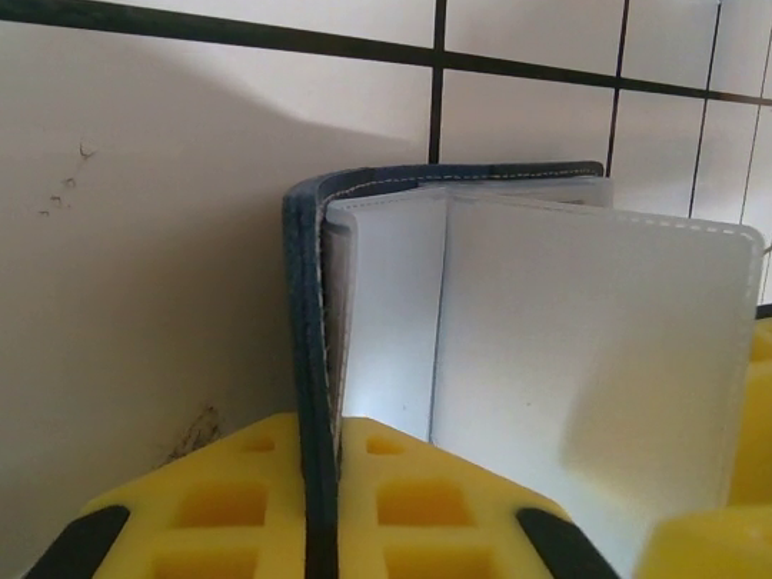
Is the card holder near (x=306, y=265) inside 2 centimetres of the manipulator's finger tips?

No

